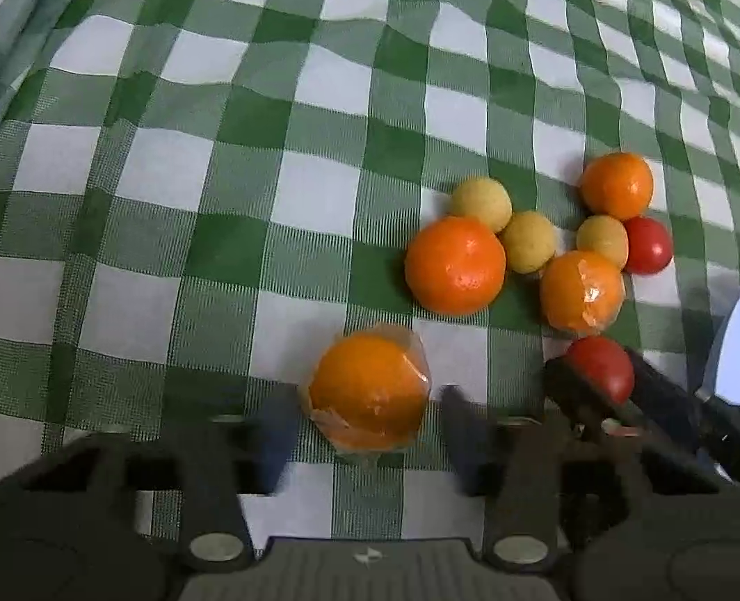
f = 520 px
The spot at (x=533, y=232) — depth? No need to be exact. ~210mm
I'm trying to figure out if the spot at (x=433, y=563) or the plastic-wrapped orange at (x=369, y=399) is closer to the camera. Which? the spot at (x=433, y=563)
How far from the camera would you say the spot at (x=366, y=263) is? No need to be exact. ~202mm
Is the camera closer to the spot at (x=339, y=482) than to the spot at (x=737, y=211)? yes
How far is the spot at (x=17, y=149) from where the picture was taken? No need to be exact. ~170mm
